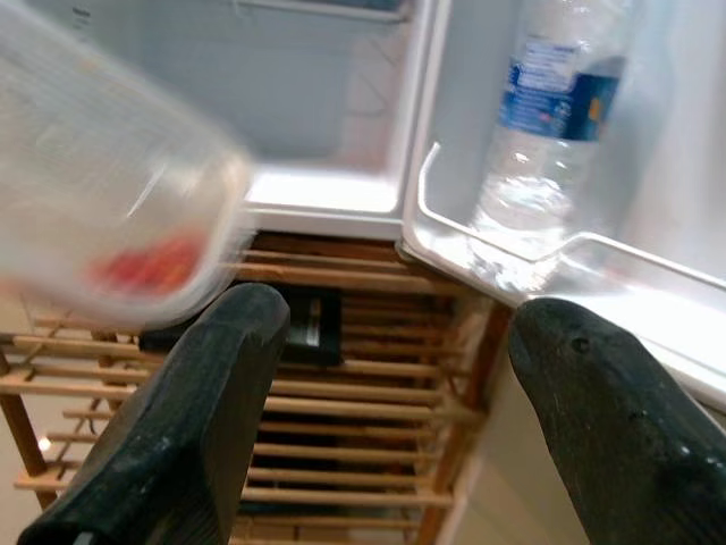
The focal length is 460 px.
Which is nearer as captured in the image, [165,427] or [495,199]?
[165,427]

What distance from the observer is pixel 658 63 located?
25.6 centimetres

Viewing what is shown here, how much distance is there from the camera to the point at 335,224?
0.491 metres

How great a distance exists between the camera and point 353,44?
586 millimetres

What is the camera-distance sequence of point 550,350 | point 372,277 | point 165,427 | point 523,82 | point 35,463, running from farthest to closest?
point 35,463, point 372,277, point 523,82, point 550,350, point 165,427

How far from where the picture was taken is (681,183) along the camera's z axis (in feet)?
0.858

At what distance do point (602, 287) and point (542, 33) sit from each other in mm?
151

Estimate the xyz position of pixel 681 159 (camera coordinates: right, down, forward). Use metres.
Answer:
(0.184, -0.062, 0.260)

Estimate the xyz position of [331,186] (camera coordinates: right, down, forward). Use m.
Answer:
(-0.033, -0.090, 0.510)

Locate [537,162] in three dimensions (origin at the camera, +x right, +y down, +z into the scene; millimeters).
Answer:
(104, -62, 268)

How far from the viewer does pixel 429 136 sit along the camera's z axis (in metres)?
0.332

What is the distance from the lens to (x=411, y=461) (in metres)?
0.746

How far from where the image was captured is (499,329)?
1.735 ft

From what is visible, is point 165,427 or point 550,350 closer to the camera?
point 165,427

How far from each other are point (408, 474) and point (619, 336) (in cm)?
78.4

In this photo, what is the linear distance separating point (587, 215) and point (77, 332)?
64.1cm

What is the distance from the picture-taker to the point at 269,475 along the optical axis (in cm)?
69.6

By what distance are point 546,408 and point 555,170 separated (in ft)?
0.704

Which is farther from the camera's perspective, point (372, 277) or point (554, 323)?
point (372, 277)

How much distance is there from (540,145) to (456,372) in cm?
41.4

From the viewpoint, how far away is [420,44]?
0.329 metres

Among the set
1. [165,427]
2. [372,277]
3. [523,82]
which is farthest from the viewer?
[372,277]

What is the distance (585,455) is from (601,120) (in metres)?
0.243
